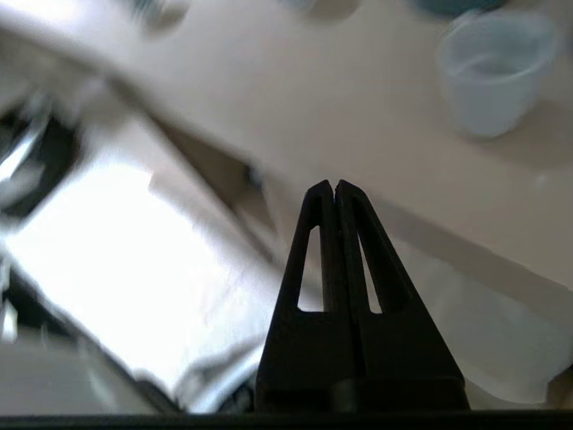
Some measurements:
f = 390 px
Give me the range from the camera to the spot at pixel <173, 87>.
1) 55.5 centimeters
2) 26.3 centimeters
1

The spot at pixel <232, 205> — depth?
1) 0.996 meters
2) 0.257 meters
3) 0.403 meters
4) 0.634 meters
1

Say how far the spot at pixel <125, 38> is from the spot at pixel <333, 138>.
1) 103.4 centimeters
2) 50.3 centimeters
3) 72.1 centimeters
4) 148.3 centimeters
2

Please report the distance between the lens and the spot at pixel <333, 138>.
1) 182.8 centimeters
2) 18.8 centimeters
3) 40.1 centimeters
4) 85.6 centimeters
3

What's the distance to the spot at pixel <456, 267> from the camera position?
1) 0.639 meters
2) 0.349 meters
2

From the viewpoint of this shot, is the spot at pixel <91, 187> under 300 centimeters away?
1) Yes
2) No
1

